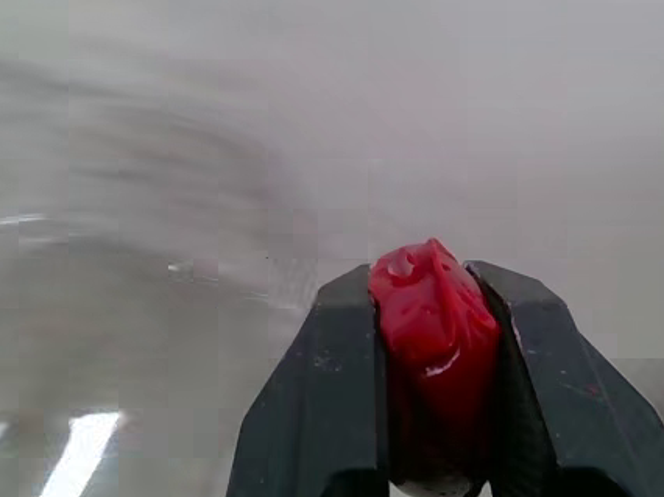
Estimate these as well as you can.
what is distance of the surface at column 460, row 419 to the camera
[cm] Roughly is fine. 7 cm.
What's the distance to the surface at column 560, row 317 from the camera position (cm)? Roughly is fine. 7 cm.
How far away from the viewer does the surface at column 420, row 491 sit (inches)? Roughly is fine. 3 in.
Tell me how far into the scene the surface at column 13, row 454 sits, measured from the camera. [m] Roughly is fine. 0.21 m.
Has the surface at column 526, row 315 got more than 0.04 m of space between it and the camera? Yes.
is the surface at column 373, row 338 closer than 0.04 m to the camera No.
